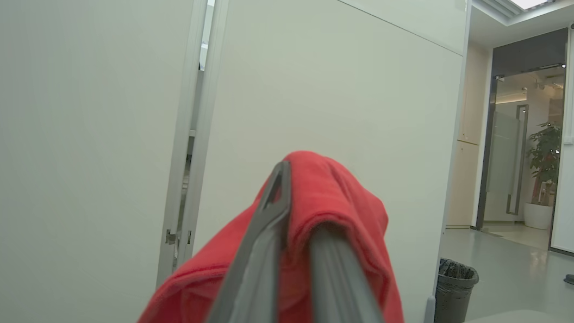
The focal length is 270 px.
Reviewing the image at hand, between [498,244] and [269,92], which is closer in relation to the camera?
[269,92]

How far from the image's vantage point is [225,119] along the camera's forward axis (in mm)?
707

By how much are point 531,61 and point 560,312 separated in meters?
3.068

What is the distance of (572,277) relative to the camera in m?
1.994

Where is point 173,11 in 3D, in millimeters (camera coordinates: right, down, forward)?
(-282, -370, 633)

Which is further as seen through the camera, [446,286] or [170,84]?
[446,286]

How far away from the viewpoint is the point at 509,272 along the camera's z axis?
214.6 centimetres

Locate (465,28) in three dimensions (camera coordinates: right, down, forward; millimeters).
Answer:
(744, -555, 1073)

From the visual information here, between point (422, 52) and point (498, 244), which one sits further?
point (498, 244)

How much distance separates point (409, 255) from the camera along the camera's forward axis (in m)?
1.005

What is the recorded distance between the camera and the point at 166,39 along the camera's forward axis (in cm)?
63.2

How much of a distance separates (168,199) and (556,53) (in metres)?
4.384

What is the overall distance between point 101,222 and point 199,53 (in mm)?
469

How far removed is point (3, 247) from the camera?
533 millimetres

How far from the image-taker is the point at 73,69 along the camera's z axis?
55.9cm

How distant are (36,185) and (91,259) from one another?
202 mm

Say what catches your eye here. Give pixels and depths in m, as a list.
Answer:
- bin [454, 290]: 1.101 m

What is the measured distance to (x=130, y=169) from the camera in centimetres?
62.6
